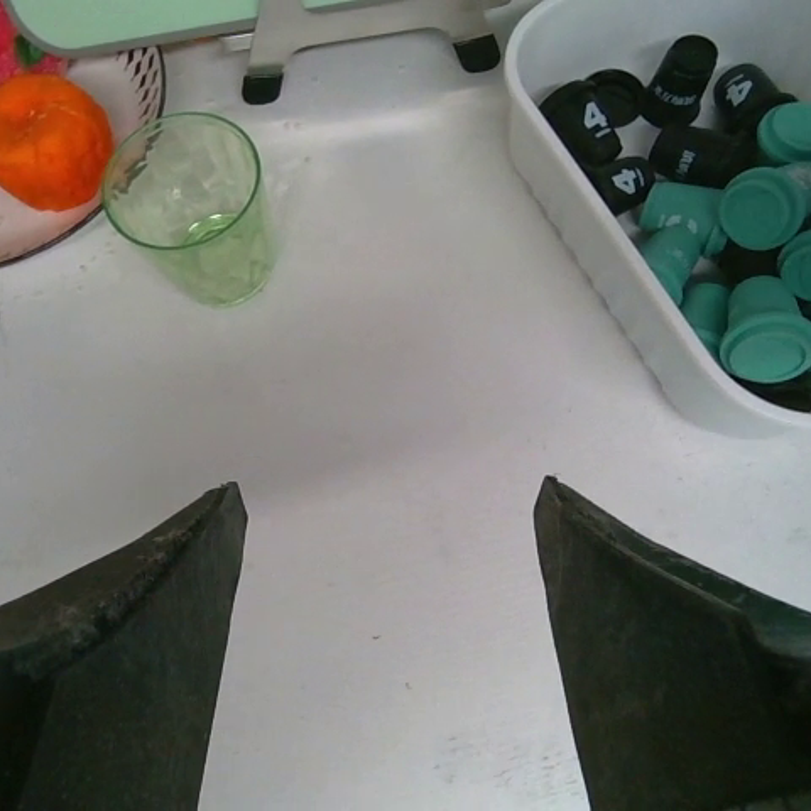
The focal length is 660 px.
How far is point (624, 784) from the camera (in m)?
0.092
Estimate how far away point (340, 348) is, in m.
0.345
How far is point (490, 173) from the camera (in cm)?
36.8
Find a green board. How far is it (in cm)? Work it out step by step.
Location: (65, 26)
Edges: (19, 27), (252, 27)
Apparent size = 252 - 19 = 233 px
Actual size ≈ 12.5 cm
Distance = focal length · actual size / apparent size = 660 · 12.5 / 233 = 35.4 cm
